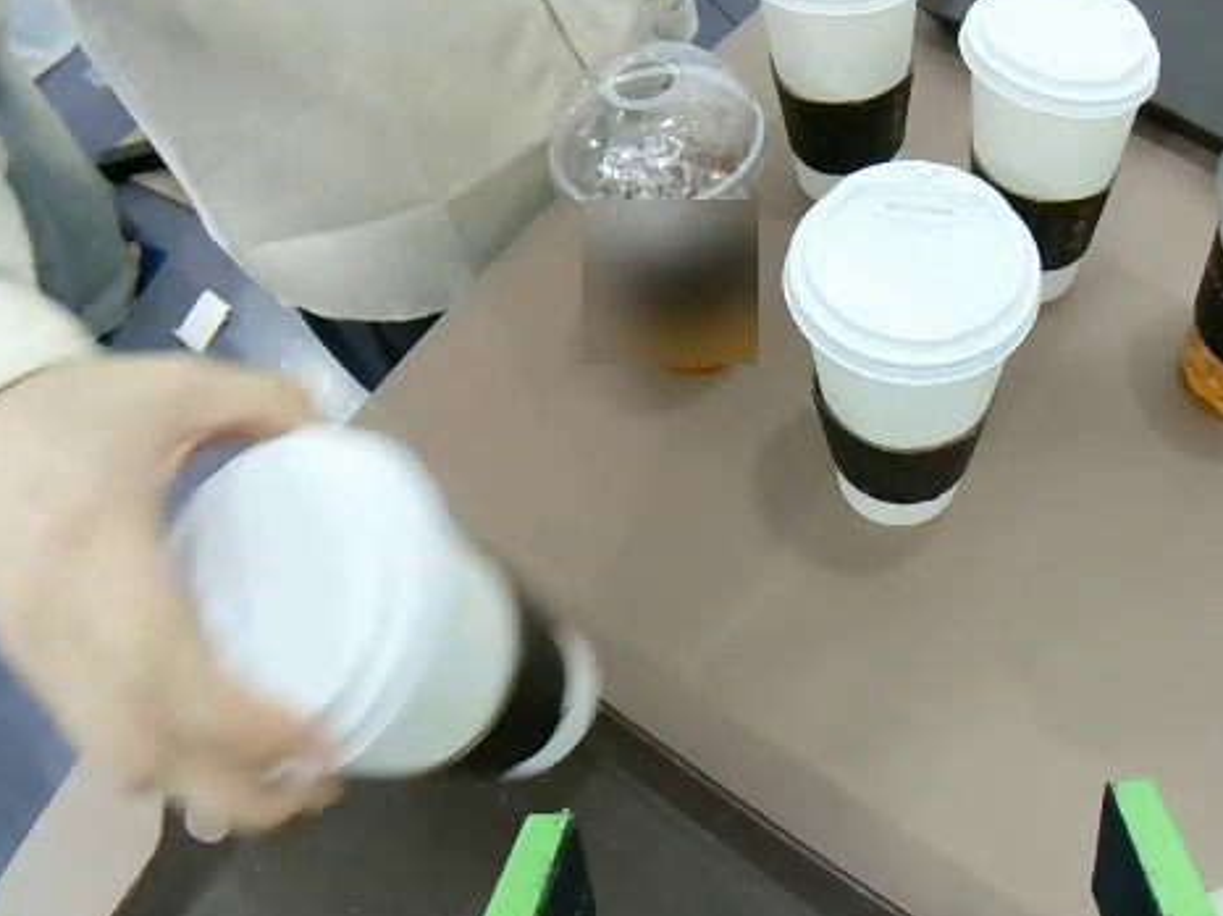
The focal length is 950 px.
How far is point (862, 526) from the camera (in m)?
0.455
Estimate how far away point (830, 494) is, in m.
0.464
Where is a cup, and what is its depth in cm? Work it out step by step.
Location: (914, 263)
Edges: (814, 368), (1038, 305)
Size in pixels = √((1038 − 814)² + (368 − 305)²) = 233 px
Real size ≈ 8.3 cm
Distance from the camera = focal length × real size ÷ size in pixels = 950 × 8.3 ÷ 233 = 33.8 cm
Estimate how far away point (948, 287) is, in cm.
30.4
